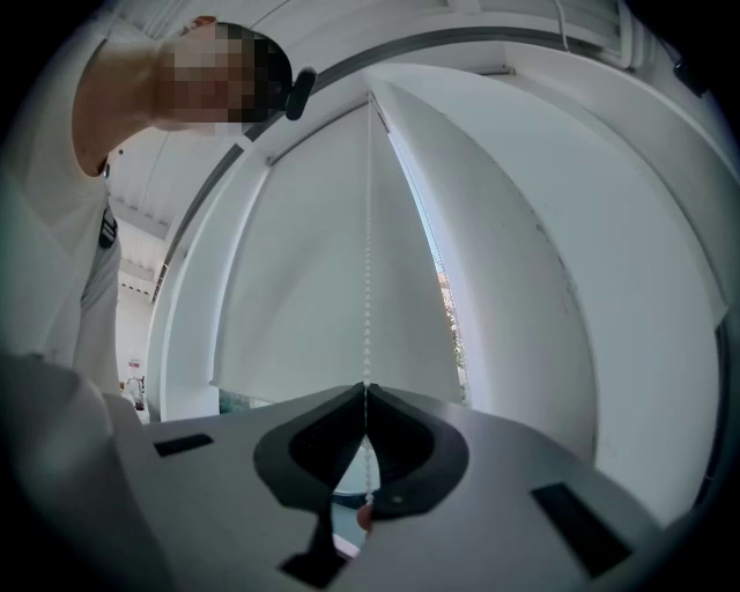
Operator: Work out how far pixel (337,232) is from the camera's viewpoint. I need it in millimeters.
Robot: approx. 360 millimeters
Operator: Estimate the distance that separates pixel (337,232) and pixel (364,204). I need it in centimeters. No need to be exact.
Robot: approx. 9 centimeters
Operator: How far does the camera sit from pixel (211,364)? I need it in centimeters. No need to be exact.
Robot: approx. 45 centimeters
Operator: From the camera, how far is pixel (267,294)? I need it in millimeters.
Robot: approx. 403 millimeters
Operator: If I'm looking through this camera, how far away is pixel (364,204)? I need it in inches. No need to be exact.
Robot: approx. 14 inches
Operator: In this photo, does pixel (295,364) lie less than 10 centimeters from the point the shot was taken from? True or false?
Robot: false
